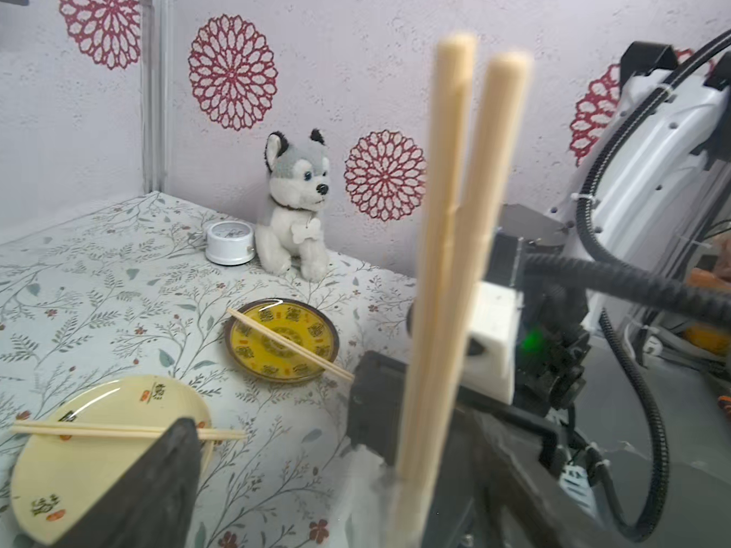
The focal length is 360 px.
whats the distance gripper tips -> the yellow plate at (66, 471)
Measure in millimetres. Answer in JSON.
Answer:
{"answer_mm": 341}
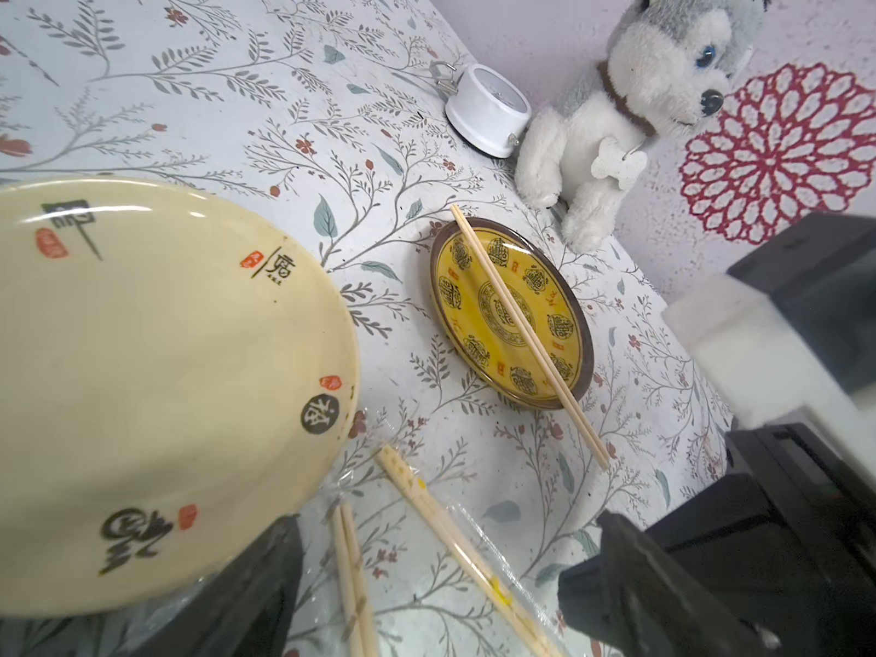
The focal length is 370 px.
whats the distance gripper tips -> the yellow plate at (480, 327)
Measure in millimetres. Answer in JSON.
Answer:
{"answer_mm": 183}
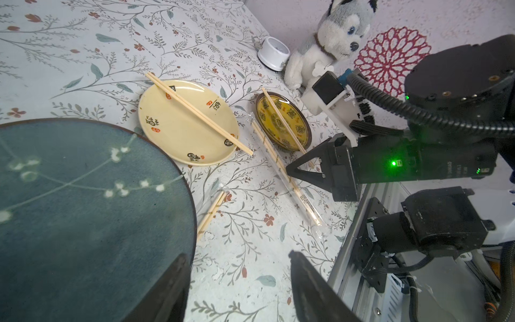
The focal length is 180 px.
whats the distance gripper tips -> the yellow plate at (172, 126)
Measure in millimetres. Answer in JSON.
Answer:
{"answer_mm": 217}
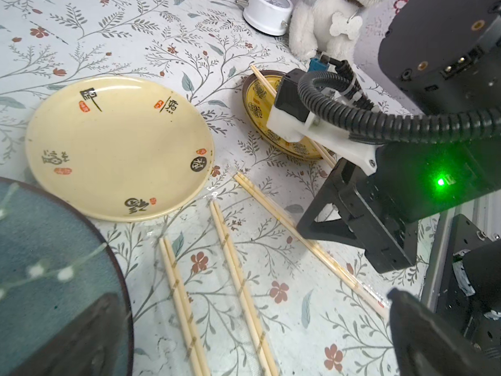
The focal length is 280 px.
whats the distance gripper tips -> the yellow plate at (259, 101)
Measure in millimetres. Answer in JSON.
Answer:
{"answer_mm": 302}
